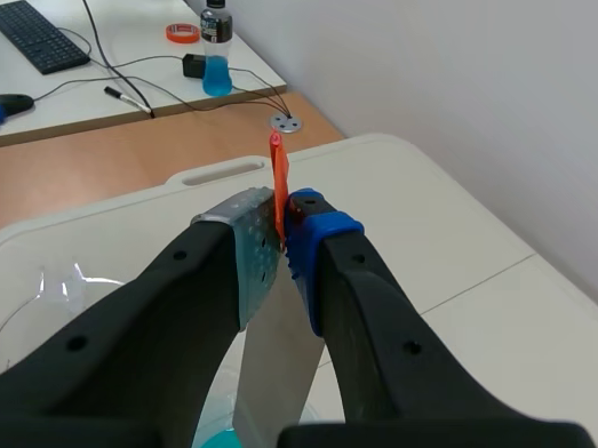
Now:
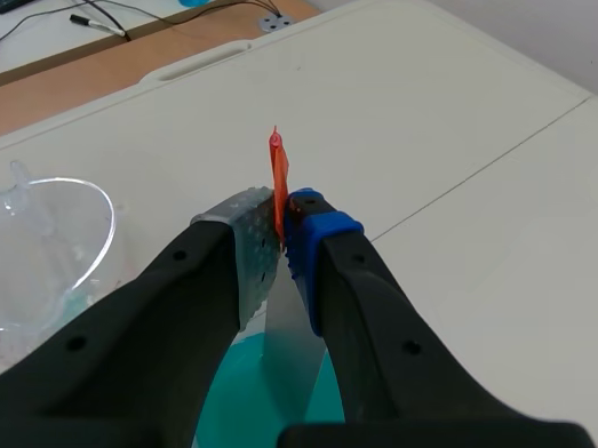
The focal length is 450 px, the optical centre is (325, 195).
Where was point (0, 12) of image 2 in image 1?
[43, 73]
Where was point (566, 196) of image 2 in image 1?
[502, 339]
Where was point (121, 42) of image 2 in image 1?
[146, 118]
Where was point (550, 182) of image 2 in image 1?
[491, 325]
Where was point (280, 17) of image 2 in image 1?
[290, 118]
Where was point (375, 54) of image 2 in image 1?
[366, 188]
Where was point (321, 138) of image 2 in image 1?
hidden
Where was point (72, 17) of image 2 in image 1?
[106, 89]
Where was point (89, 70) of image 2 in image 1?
[113, 140]
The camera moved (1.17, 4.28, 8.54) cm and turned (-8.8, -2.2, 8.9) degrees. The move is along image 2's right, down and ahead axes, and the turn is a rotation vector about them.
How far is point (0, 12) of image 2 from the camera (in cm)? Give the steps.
In image 1: (43, 73)
Lens distortion: too large to triangulate
Depth ≈ 88.2 cm
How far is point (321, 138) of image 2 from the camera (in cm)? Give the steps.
In image 1: hidden, so can't triangulate
Depth ≈ 38.4 cm
